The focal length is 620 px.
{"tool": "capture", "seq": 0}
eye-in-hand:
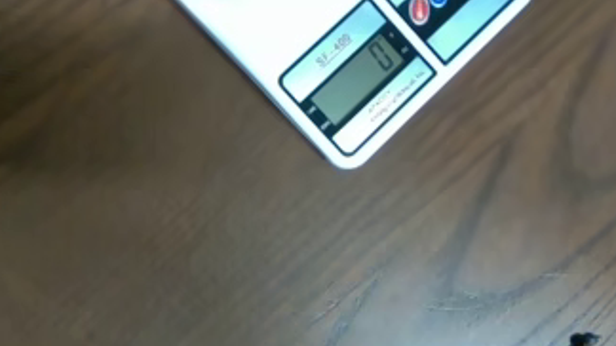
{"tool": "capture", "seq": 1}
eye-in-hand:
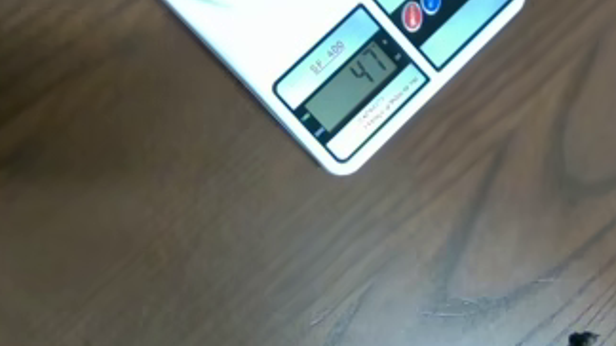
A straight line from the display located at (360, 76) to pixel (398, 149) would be 4.7 cm long.
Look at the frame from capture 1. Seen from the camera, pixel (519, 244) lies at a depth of 34.7 cm.
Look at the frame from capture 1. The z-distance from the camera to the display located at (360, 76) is 32.9 cm.
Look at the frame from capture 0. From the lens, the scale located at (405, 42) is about 32.9 cm away.
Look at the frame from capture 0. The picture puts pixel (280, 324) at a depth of 32.3 cm.
